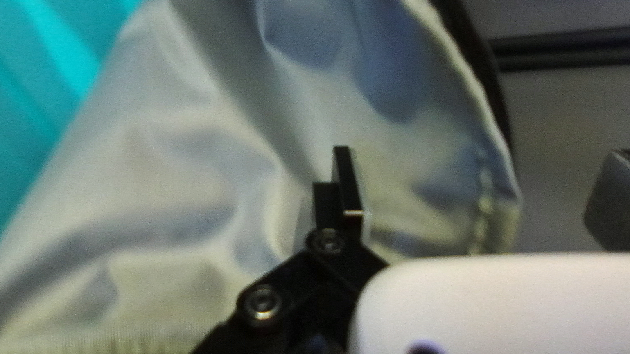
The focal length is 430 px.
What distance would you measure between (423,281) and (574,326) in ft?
0.076

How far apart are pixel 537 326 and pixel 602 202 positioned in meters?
0.101

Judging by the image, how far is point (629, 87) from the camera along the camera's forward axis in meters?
0.523

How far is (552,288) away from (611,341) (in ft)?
0.036

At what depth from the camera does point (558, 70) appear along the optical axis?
22.25 inches

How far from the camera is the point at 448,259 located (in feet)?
0.267

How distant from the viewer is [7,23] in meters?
0.143

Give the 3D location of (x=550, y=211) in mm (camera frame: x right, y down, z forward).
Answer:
(296, 43, 551)

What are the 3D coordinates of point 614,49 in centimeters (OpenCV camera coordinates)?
(36.1, -15.5, 52.5)

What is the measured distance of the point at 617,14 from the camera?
1.693 ft

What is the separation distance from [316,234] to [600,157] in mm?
547

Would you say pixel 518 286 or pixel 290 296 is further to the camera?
pixel 290 296

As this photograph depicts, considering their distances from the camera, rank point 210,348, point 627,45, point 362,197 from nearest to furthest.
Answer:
point 210,348
point 362,197
point 627,45

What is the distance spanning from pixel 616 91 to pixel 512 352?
0.588 meters

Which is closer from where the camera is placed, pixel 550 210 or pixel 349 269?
pixel 349 269

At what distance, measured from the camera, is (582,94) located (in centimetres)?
54.9

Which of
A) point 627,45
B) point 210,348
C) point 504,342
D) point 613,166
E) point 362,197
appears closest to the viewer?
point 504,342

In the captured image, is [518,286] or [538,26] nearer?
[518,286]

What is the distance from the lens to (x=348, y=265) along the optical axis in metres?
0.098

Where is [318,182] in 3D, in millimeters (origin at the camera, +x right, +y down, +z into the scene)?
(1, 2, 136)

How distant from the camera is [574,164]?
544mm

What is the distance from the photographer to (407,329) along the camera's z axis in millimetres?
70

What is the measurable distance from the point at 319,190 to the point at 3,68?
0.116m
